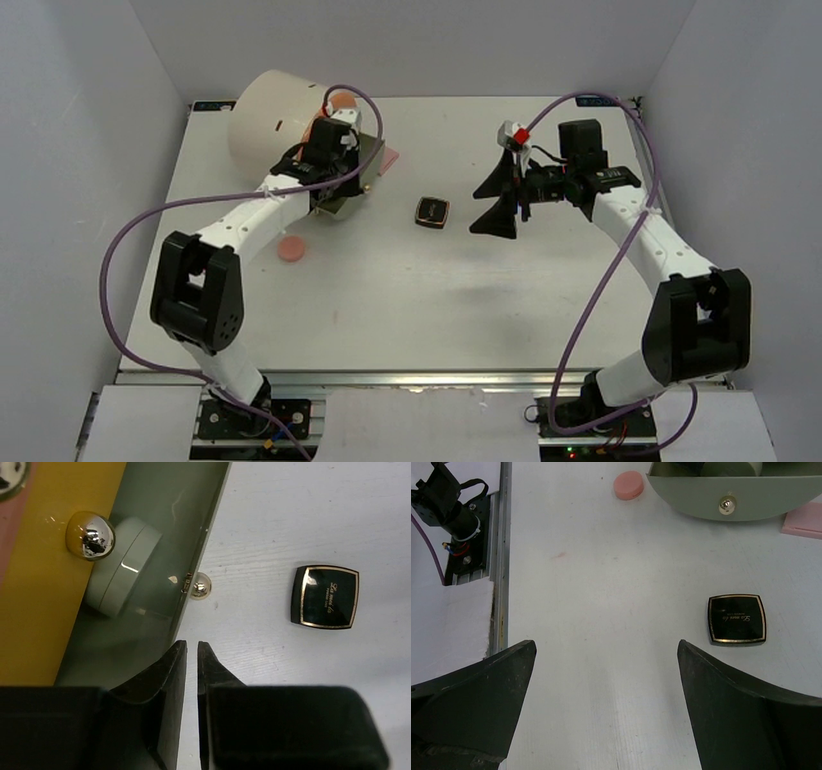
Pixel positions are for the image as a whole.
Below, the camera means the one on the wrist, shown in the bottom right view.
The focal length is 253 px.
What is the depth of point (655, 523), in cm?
42.3
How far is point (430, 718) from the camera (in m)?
0.067
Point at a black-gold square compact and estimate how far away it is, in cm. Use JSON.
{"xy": [737, 620], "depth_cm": 31.2}
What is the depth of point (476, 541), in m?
0.517
